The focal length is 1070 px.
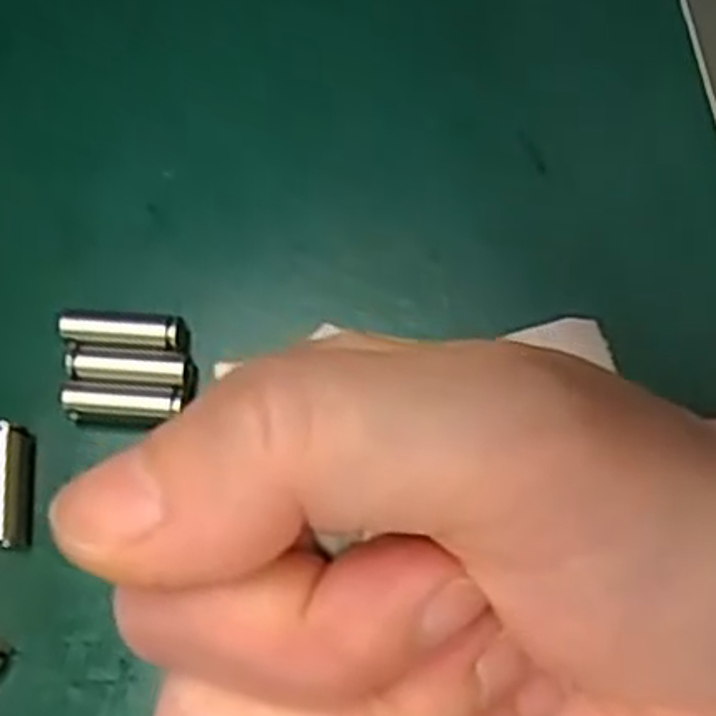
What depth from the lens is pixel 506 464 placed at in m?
0.107

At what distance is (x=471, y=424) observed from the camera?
107 millimetres

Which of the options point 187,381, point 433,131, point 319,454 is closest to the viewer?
point 319,454

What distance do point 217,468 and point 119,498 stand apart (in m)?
0.012

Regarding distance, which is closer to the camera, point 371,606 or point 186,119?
point 371,606

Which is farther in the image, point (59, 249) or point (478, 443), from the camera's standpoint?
point (59, 249)

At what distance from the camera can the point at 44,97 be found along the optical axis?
0.857 ft

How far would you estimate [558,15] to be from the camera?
0.887 feet

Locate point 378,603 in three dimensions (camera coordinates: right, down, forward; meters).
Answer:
(0.002, 0.026, 0.113)

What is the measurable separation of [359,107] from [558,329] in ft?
0.250

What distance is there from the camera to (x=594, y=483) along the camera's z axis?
0.355 ft

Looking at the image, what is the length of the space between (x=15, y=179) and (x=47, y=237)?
1.6 centimetres

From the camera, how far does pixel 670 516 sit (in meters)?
0.111

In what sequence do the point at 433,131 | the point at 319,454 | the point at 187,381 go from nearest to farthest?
the point at 319,454
the point at 187,381
the point at 433,131

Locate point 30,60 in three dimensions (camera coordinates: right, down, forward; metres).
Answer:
(-0.075, -0.067, 0.268)

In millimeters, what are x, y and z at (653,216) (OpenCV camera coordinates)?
(67, -32, 244)

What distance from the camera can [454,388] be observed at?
0.108 metres

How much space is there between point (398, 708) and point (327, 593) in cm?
1.9

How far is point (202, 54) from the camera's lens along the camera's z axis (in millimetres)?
263

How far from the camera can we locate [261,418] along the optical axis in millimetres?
105

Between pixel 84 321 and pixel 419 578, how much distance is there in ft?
0.448

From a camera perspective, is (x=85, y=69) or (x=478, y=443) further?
(x=85, y=69)

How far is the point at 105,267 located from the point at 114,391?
3.4cm
